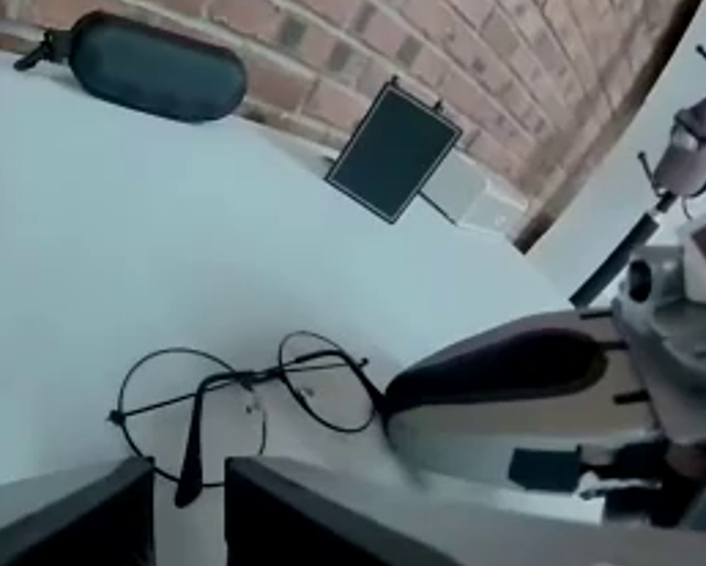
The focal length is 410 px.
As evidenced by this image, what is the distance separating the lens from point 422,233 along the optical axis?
1.691 feet

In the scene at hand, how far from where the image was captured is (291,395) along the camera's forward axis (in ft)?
0.60

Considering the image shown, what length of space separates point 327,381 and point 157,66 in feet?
0.89

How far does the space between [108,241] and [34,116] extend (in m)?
0.13

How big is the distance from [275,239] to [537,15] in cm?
73.3

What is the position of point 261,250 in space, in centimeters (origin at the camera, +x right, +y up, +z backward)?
(-5.6, 2.1, -25.6)

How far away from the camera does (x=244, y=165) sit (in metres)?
0.34

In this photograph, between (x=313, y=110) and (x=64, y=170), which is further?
(x=313, y=110)

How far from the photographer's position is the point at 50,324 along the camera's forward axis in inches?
4.83

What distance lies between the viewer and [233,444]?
5.69 inches

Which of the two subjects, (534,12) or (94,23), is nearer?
(94,23)

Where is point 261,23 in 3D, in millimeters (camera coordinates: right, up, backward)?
(-83, 288, -405)

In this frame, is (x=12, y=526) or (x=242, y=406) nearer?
(x=12, y=526)

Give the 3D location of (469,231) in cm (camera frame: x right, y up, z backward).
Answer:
(19.0, 8.2, -70.3)

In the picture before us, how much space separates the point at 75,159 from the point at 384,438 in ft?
0.76

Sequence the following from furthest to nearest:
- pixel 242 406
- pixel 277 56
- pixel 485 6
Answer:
pixel 485 6
pixel 277 56
pixel 242 406

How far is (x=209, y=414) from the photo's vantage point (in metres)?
0.15

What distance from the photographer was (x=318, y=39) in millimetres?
468

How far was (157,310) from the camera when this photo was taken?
164 mm

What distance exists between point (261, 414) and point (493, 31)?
2.405ft

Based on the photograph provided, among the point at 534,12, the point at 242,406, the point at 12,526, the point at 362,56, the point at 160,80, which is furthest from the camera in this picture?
the point at 534,12

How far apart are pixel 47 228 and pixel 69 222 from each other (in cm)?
1.3

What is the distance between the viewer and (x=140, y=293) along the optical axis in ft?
0.54
